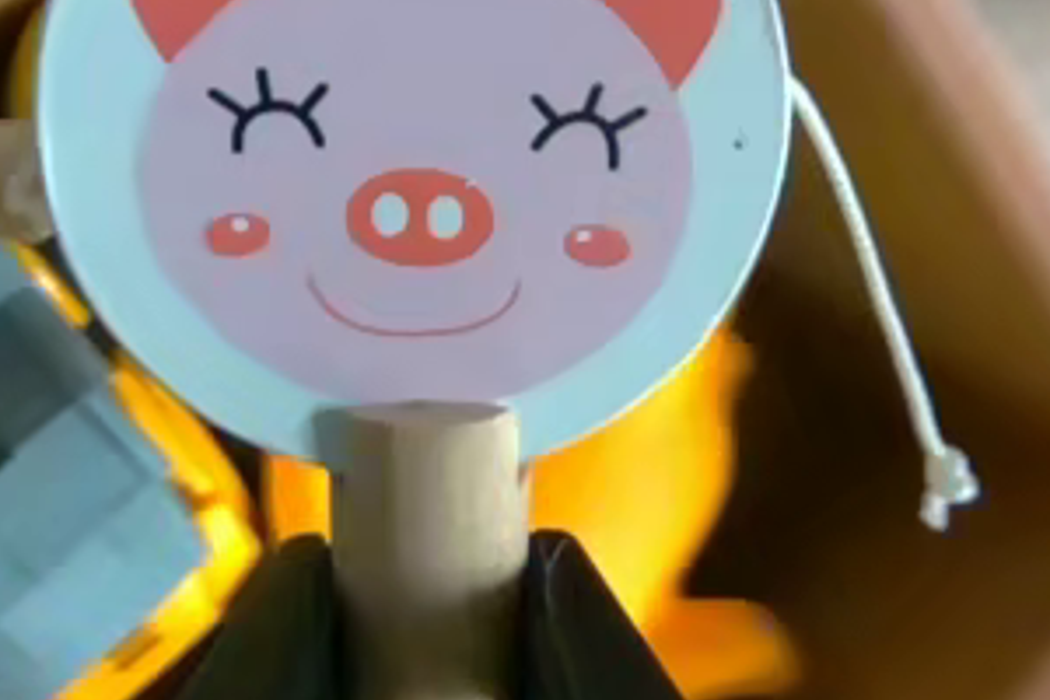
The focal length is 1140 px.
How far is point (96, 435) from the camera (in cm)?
14.8
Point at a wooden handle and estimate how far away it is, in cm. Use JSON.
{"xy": [432, 509], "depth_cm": 7.8}
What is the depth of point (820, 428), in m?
0.268
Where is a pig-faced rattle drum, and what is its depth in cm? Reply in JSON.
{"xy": [425, 96], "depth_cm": 7.1}
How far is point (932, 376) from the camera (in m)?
0.235
